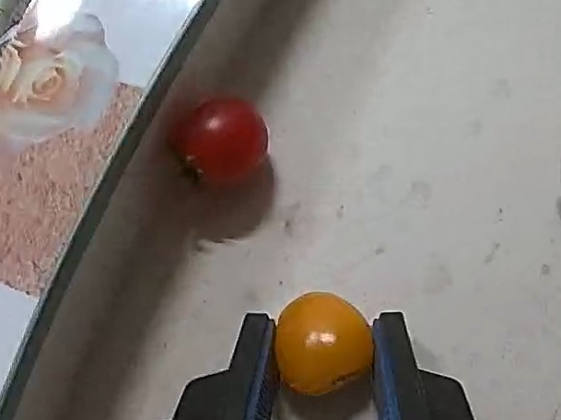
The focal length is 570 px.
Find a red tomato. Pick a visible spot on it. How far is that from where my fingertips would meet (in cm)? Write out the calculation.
Where the fingertips would meet: pixel (324, 333), depth ≈ 13.1 cm
Red tomato: pixel (219, 140), depth ≈ 12.4 cm
Ahead = object depth - fingertip depth = 12.4 - 13.1 = -0.7 cm
Right of the fingertips ≈ -2.3 cm
Down from the fingertips ≈ -4.5 cm
Distance = √(ahead² + right² + down²) = √((-0.7)² + (-2.3)² + (-4.5)²) = 5.1 cm
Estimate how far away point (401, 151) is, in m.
0.143
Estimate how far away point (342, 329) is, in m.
0.114
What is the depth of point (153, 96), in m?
0.113
